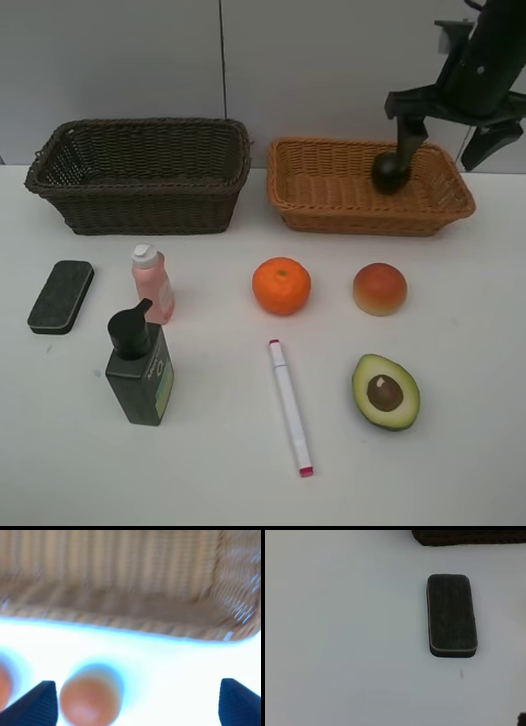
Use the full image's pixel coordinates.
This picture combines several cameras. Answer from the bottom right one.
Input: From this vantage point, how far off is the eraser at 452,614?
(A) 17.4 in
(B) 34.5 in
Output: A
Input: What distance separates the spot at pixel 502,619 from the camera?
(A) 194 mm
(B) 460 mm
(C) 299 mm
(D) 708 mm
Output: B
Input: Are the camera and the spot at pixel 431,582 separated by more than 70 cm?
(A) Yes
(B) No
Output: B
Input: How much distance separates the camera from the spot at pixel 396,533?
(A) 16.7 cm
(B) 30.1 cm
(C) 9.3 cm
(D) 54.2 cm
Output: D
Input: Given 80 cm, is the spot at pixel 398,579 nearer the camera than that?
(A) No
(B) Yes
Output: B
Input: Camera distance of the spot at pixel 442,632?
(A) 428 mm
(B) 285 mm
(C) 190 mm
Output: A
